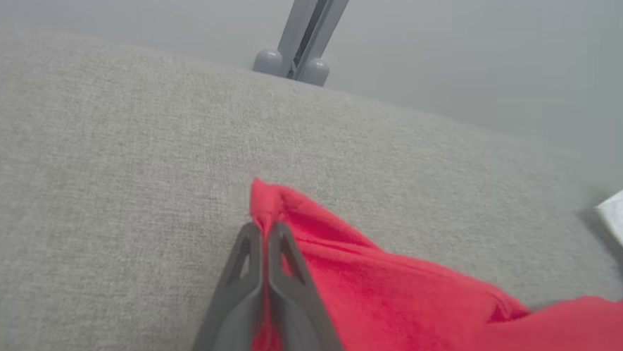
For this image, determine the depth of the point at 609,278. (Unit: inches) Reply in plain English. Maybe 8.8 inches.
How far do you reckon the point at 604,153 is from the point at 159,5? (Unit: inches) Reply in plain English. That's roughly 35.5 inches.
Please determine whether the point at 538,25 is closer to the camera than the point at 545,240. Nope.
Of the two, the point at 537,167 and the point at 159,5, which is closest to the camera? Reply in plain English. the point at 537,167
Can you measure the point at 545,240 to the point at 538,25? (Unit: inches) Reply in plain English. Straight line: 17.9 inches.
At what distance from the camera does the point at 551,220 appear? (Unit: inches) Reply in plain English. Depth: 9.5 inches.
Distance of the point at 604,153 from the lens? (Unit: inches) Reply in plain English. That's 31.1 inches.
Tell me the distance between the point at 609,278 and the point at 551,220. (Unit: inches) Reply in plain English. Looks like 1.8 inches.
